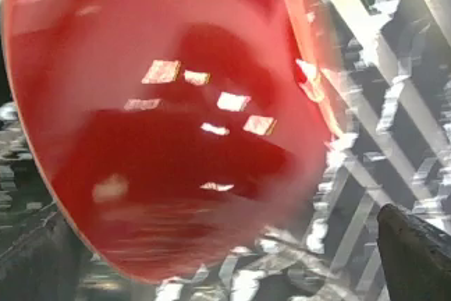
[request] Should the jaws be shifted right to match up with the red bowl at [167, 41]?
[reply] no
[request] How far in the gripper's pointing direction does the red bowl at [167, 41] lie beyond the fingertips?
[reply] about 16 millimeters
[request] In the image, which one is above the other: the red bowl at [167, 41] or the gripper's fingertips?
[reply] the red bowl at [167, 41]
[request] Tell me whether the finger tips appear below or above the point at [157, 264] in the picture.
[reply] above
